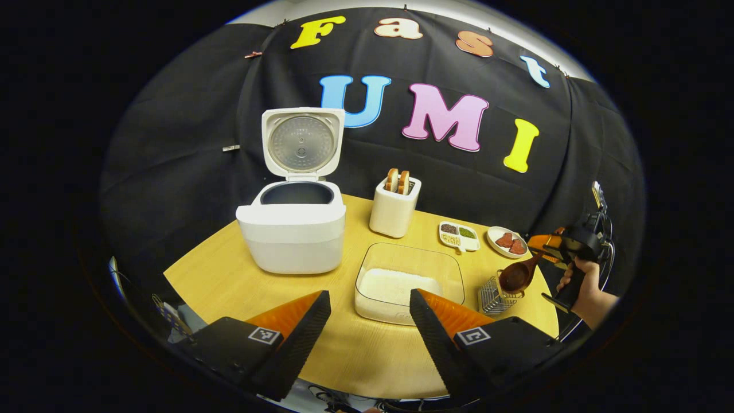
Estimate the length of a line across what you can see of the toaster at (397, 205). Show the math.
True size ≈ 12.6 cm
Opposite edges: (373, 199), (414, 210)
Size in the image = √((414 − 373)² + (210 − 199)²) = 42 px
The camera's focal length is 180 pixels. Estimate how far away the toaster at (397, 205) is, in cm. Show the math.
Depth = focal length × true size ÷ size in the image = 180 × 12.6 ÷ 42 = 54.0 cm
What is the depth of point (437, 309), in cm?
10.8
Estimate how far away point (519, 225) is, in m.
0.693
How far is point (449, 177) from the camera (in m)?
0.716
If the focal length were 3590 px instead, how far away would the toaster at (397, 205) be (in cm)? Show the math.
Depth = focal length × true size ÷ size in the image = 3590 × 12.6 ÷ 42 = 1077.0 cm
